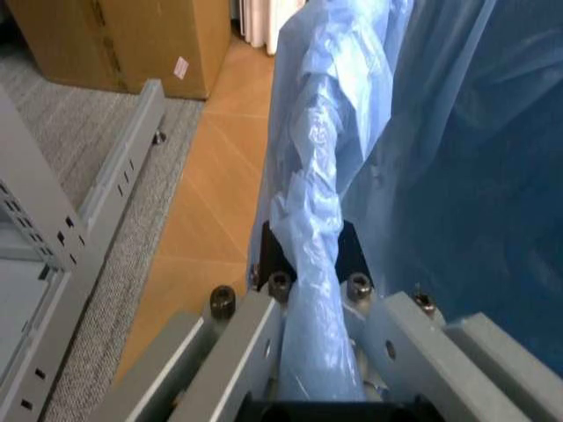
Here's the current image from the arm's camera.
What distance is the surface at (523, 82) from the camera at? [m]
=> 0.160 metres, roughly.
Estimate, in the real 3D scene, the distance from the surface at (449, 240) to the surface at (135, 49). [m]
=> It's about 0.859 metres.
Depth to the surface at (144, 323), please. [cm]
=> About 51.0 centimetres from the camera.
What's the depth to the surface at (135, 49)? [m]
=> It's roughly 0.787 metres from the lens.
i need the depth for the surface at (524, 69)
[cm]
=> Roughly 15.8 centimetres from the viewpoint.
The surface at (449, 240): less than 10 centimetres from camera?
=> no
